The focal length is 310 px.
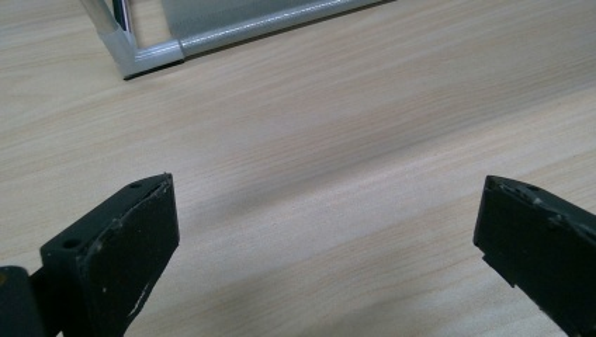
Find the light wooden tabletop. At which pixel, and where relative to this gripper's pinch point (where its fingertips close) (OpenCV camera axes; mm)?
(336,141), offset (9, -21, 36)

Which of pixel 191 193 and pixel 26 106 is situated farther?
pixel 26 106

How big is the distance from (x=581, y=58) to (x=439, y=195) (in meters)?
0.13

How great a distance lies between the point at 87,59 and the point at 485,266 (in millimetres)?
236

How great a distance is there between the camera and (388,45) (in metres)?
0.18

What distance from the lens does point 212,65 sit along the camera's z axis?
0.581ft

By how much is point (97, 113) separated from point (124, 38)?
4.2 cm

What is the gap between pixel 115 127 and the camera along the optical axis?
15.8 cm

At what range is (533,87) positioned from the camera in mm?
162

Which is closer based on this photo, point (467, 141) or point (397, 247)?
point (397, 247)

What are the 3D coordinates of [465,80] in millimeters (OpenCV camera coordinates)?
(91, -48, 165)

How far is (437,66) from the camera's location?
171 mm

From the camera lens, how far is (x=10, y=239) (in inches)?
5.17

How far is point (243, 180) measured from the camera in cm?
14.1

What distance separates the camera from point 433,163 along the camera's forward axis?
142 millimetres

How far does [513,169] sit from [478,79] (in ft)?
0.18

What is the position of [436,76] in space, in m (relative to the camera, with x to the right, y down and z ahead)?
(0.076, -0.051, 0.168)

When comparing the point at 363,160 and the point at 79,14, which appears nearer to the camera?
the point at 363,160
